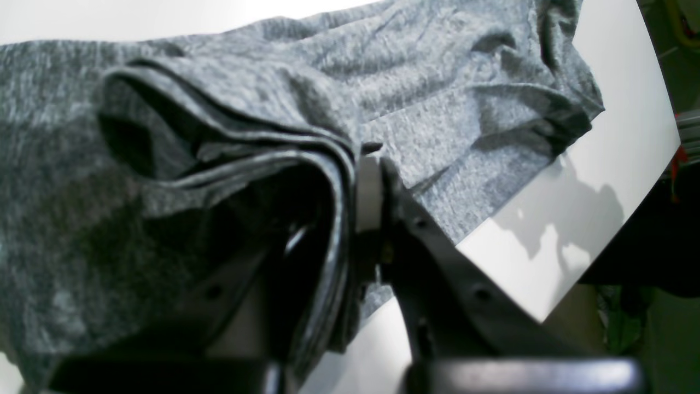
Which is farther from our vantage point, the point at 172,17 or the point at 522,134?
the point at 522,134

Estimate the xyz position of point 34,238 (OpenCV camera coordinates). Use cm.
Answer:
(-11.5, 1.4, 10.4)

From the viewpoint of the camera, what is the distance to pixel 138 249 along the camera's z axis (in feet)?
0.385

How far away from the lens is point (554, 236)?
0.292 m

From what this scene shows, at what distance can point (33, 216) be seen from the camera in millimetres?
103

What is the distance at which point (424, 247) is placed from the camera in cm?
7.6

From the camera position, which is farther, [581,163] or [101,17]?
[581,163]

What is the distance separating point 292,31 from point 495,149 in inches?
7.09

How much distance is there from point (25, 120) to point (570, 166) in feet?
1.343

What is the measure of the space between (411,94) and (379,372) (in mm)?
167

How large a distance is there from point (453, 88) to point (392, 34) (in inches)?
1.98

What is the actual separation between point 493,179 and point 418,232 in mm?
188

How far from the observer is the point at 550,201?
292 mm

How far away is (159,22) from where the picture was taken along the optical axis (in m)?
0.134

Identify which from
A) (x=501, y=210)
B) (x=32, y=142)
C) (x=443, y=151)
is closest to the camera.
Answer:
(x=32, y=142)

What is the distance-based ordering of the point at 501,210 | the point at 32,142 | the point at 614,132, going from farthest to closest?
the point at 614,132
the point at 501,210
the point at 32,142

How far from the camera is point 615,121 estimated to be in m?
0.392

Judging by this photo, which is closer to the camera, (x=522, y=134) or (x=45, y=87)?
(x=45, y=87)

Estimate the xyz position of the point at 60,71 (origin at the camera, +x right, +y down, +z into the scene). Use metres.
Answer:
(-0.110, -0.048, 0.108)

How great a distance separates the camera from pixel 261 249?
3.05 inches

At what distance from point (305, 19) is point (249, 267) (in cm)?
14.5

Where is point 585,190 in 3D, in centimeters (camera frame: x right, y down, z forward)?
(25.9, -1.1, 33.2)

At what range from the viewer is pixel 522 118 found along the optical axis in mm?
234
